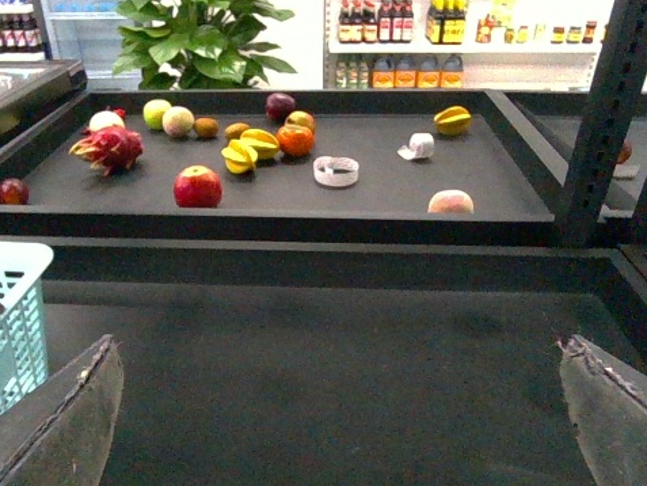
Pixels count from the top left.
Compute the depth of the spot at column 281, row 133 in camera coordinates. I need it in millimetres. Format: JSON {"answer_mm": 1247}
How much farther away does the spot at column 156, row 335 sit than the spot at column 586, row 431, in millimetres? Format: JSON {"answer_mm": 643}
How much further from the camera does the spot at column 453, row 224 appear to be than the spot at column 570, row 394, in millimetres? Format: JSON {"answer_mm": 795}
Along the viewing direction, how far away is the spot at column 87, row 417, in millimetres? Format: JSON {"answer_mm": 82}
Please report the distance between the lens and the spot at column 337, row 353. I need it in millimetres. Format: JSON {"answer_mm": 721}
